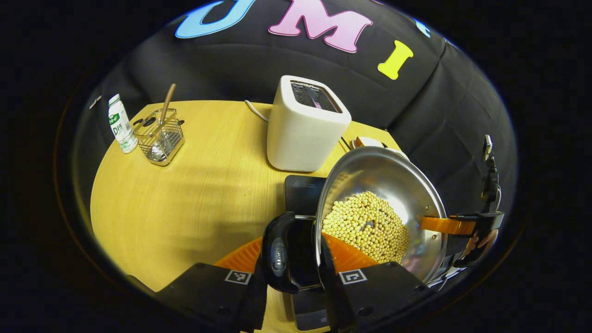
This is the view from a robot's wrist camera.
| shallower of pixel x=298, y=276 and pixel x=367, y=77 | pixel x=298, y=276 |
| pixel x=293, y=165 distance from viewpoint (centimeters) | 29 |
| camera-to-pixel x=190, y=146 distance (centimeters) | 29 |
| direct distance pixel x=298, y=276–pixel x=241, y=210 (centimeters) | 16 |
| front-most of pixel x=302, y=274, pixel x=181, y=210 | pixel x=302, y=274 |
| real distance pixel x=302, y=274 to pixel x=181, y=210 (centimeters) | 23 |
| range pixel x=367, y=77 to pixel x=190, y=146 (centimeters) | 75 |
